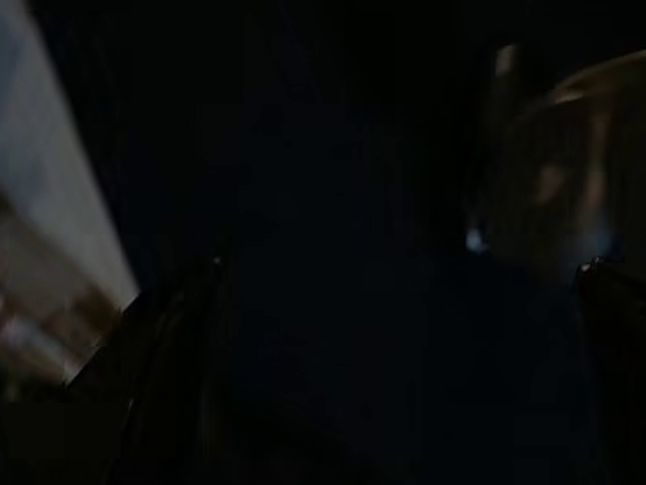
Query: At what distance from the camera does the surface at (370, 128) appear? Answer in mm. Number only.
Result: 614
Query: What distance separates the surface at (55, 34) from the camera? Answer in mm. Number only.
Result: 625
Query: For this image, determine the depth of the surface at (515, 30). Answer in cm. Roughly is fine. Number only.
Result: 59
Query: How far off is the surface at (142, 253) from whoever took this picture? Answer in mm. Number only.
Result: 664
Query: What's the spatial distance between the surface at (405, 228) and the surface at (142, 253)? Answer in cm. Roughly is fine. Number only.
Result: 25
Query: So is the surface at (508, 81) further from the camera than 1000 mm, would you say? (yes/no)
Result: No
